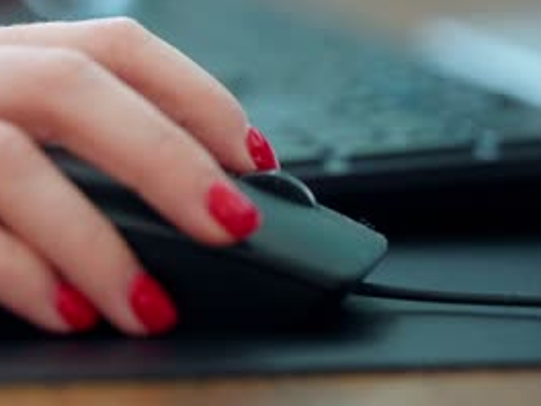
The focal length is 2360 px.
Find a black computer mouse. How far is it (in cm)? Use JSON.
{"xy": [214, 275], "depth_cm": 50.2}
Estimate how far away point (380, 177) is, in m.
0.595
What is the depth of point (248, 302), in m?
0.506
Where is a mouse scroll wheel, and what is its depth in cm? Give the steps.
Pixel: (281, 187)
Endpoints: (242, 175), (316, 199)
Apparent span = sqrt((316 - 242)**2 + (199 - 175)**2) = 78 px
Real span ~ 1.7 cm
Distance from the camera = focal length * real span / apparent span = 2360 * 1.7 / 78 = 51.4 cm
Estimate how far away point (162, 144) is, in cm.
50.3
